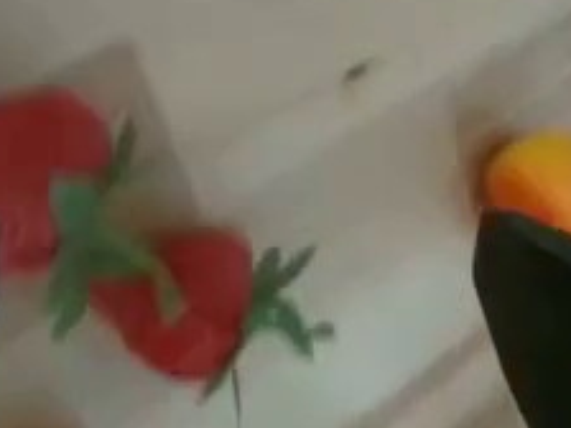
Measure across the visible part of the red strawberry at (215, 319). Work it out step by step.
Actual span ≈ 2.8 cm
Edge pixels: (187, 231), (231, 369)
Apparent span = √((231 − 187)² + (369 − 231)²) = 145 px
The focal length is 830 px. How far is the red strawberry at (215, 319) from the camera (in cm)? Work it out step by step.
Distance = focal length × actual span / apparent span = 830 × 2.8 / 145 = 16.0 cm
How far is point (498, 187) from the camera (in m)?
0.212
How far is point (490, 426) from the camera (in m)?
0.245
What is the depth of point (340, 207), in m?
0.200
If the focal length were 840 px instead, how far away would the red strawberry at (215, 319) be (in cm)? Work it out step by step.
Distance = focal length × actual span / apparent span = 840 × 2.8 / 145 = 16.2 cm
